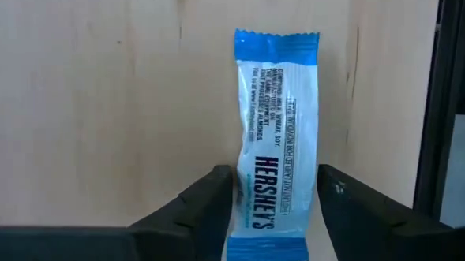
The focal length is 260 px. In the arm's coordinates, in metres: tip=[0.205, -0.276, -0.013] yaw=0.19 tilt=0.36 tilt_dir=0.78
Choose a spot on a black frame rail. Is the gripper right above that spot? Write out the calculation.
Black frame rail: at (450, 107)
Spot straight below the gripper: (277, 177)
Error right in the picture ≈ 0.091 m
Error up in the picture ≈ 0.028 m
Picture right, in the arm's axes = (cos(yaw), sin(yaw)) = (cos(0.19), sin(0.19)) = (0.982, 0.189)
Picture up, in the arm's axes = (-sin(yaw), cos(yaw)) = (-0.189, 0.982)
Move = error right × picture right + error up × picture up = 0.091 × (0.982, 0.189) + 0.028 × (-0.189, 0.982) = (0.084, 0.045) m
Goal = tip + move = (0.205, -0.276) + (0.084, 0.045) = (0.289, -0.231) m
Distance to move = √(0.084² + 0.045²) = 0.095 m
Lined up (within 0.02 m)? 0.095 ≥ 0.02, so no
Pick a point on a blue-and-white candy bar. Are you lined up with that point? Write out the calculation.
Blue-and-white candy bar: at (275, 139)
Spot straight below the gripper: (277, 177)
Error right in the picture ≈ -0.006 m
Error up in the picture ≈ 0.020 m
Picture right, in the arm's axes = (cos(yaw), sin(yaw)) = (cos(0.19), sin(0.19)) = (0.982, 0.189)
Picture up, in the arm's axes = (-sin(yaw), cos(yaw)) = (-0.189, 0.982)
Move = error right × picture right + error up × picture up = -0.006 × (0.982, 0.189) + 0.020 × (-0.189, 0.982) = (-0.010, 0.019) m
Goal = tip + move = (0.205, -0.276) + (-0.010, 0.019) = (0.195, -0.257) m
Distance to move = √((-0.010)² + 0.019²) = 0.021 m
Lined up (within 0.02 m)? 0.021 ≥ 0.02, so no
